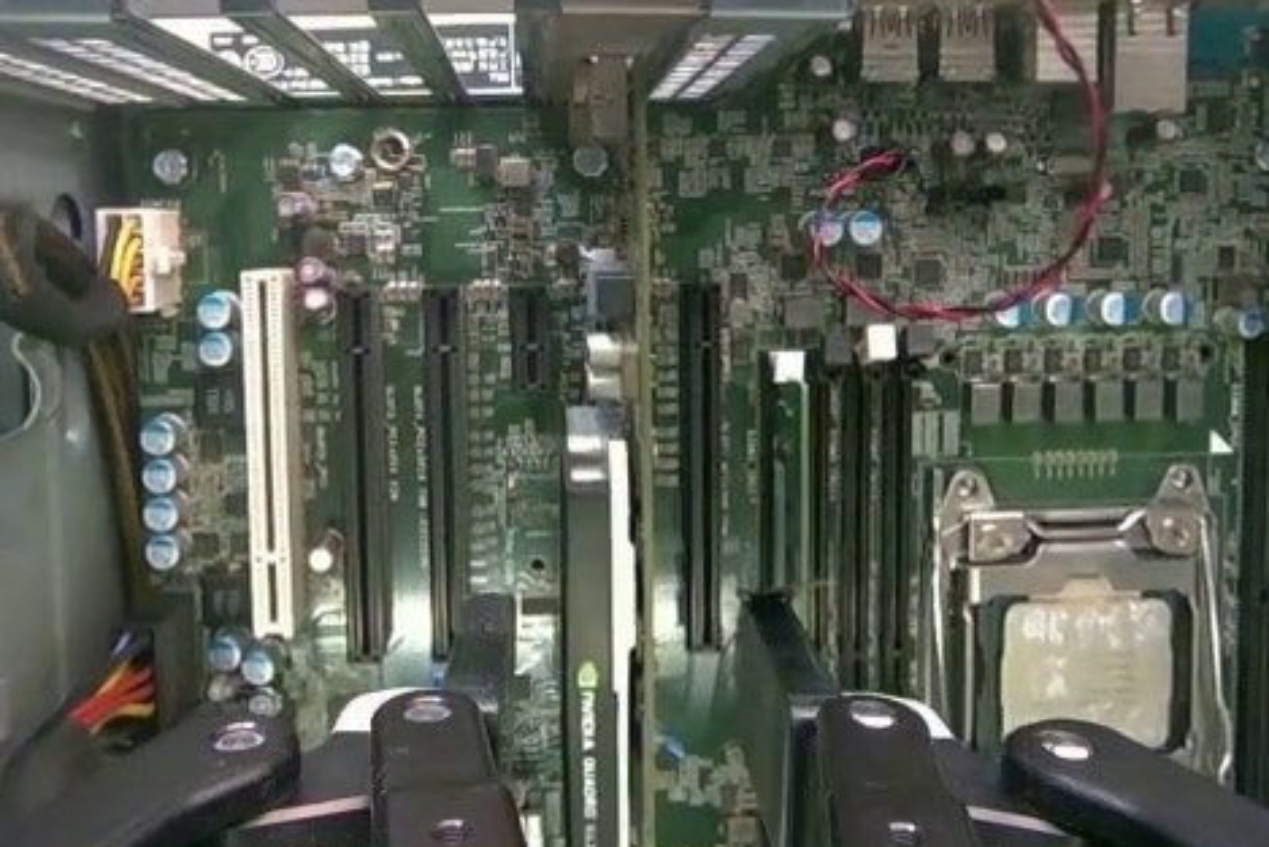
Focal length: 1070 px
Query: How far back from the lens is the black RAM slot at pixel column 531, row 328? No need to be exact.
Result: Approx. 0.26 m.
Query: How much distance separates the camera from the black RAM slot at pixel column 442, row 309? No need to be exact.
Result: Approx. 0.26 m.
